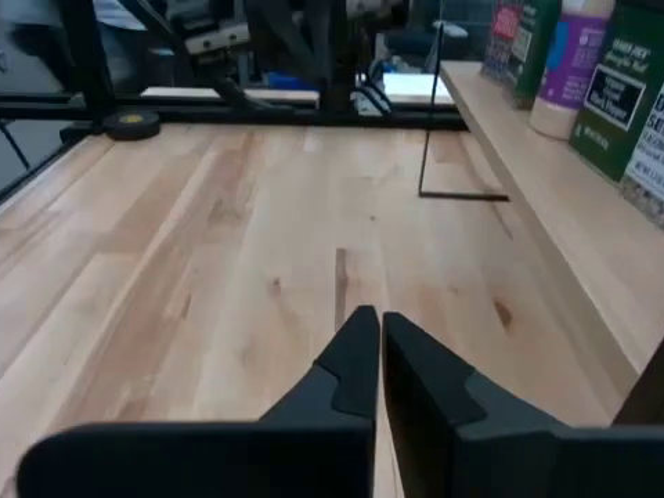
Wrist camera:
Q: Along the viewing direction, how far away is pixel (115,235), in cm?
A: 44.2
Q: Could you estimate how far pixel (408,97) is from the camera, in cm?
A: 77.6
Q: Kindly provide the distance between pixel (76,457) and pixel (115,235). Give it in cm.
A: 45.1
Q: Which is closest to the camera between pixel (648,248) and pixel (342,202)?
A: pixel (648,248)
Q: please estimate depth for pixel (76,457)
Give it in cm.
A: 3.6
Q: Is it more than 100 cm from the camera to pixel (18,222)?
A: No
